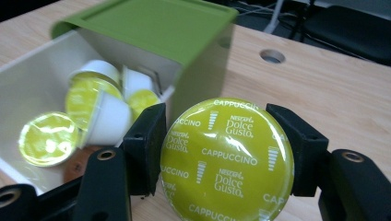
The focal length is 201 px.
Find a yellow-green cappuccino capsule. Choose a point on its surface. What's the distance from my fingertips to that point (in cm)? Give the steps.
Where the fingertips would meet: pixel (211, 122), depth ≈ 11.2 cm
Yellow-green cappuccino capsule: pixel (226, 161), depth ≈ 7.2 cm
Forward = object depth − fingertip depth = 7.2 − 11.2 = -4.0 cm
Right of the fingertips ≈ 0.2 cm
Down from the fingertips ≈ 1.2 cm
Total distance = √(forward² + right² + down²) = √((-4.0)² + 0.2² + 1.2²) = 4.2 cm
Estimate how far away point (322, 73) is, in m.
0.363
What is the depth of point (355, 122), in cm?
29.1
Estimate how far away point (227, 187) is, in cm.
7.1
